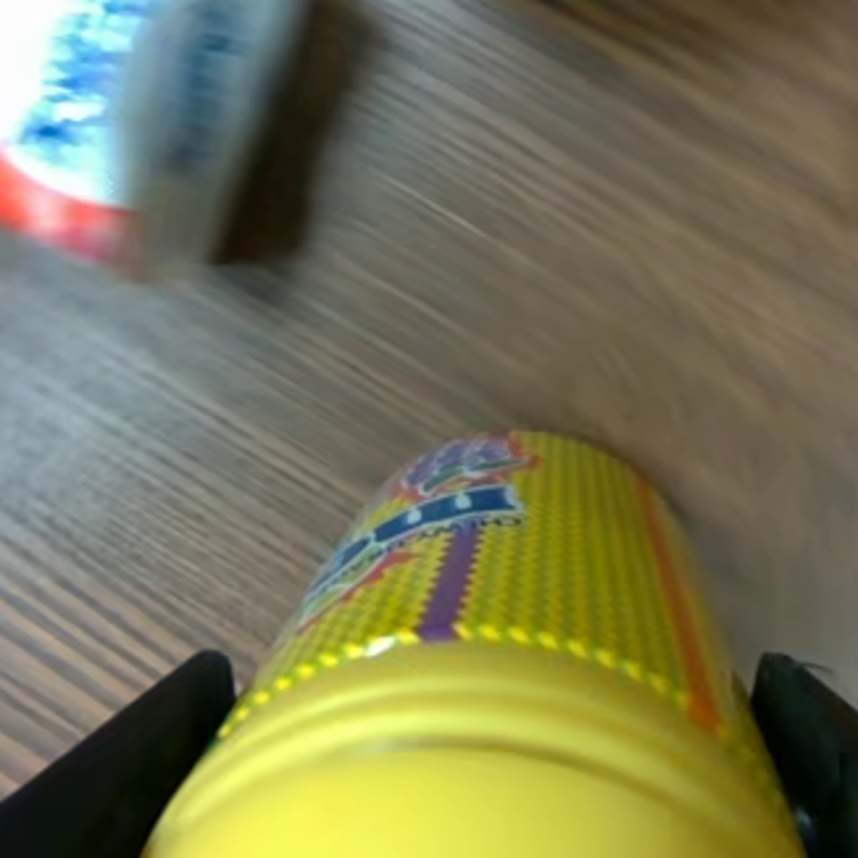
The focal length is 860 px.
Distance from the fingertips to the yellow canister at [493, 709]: 3.6 cm.
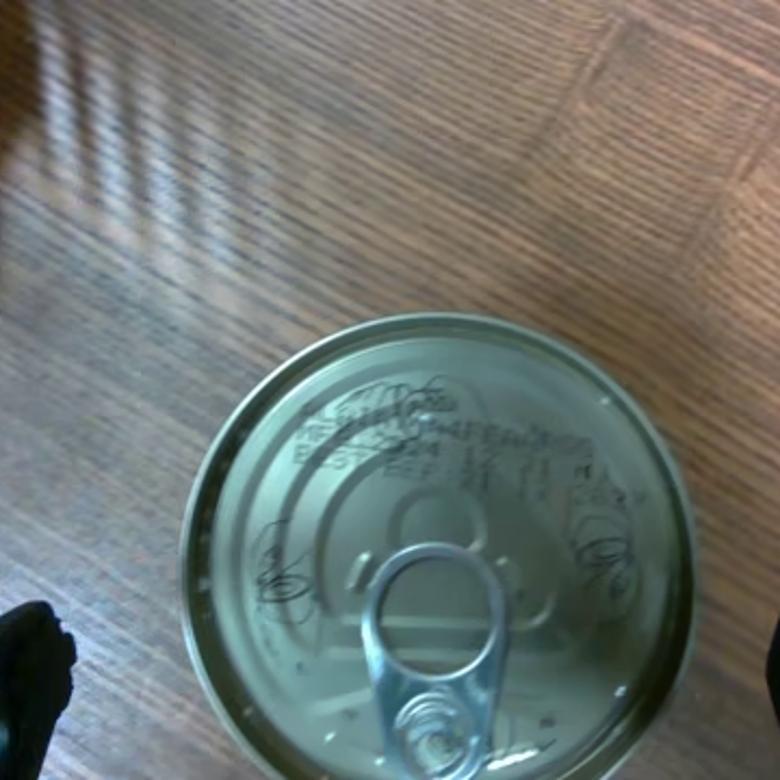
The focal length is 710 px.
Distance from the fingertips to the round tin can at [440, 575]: 1.2 cm.
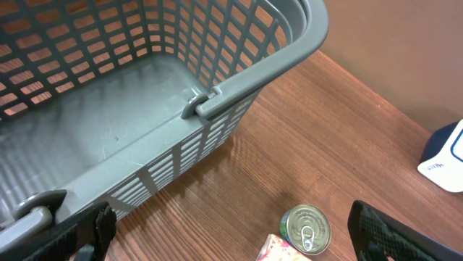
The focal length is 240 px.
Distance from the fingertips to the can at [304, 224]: 32.3 cm.
